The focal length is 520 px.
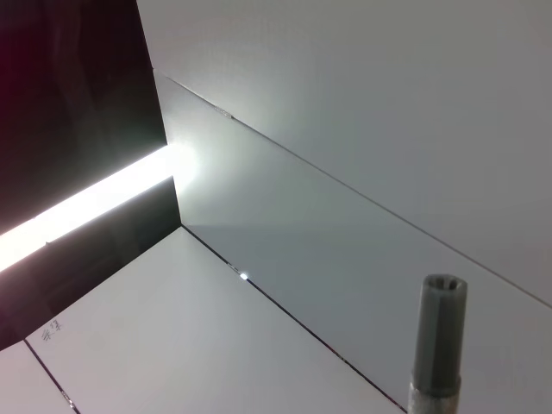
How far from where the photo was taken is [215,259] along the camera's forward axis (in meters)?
1.189

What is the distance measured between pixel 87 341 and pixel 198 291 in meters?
0.241

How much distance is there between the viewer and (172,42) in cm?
88.2

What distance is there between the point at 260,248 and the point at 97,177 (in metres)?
2.676

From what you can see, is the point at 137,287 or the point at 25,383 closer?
the point at 25,383

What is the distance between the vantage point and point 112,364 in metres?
1.031

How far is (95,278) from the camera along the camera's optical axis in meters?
3.727

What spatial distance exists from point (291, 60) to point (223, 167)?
33.2 centimetres

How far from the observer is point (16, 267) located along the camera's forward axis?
316.6 centimetres

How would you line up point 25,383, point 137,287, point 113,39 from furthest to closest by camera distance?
point 113,39 > point 137,287 > point 25,383

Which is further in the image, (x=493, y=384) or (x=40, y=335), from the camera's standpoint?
(x=40, y=335)

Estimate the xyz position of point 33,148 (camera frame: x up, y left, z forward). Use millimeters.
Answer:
(339, 1411, 2996)

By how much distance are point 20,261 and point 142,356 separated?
2.497m

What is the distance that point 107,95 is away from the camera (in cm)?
319.3

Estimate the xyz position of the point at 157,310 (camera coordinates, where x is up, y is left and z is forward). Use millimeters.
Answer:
(-217, 263, 1109)

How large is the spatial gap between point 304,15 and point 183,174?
56.5 centimetres

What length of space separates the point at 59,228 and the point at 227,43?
2.766 metres

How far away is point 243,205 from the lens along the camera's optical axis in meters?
0.984

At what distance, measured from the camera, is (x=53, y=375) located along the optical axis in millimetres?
1033

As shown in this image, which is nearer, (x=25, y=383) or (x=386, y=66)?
(x=386, y=66)

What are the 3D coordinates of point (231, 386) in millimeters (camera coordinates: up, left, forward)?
(-330, 93, 970)

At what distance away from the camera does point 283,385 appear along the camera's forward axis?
96.4 centimetres

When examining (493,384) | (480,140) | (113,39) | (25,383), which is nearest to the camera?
(480,140)
